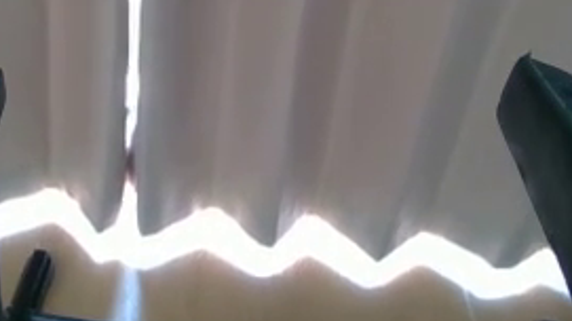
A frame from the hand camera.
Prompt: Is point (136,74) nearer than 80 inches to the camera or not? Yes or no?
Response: yes

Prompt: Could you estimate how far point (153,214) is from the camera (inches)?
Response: 41.9

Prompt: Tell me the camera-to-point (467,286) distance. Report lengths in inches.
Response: 43.6

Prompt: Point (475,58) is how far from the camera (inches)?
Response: 37.2

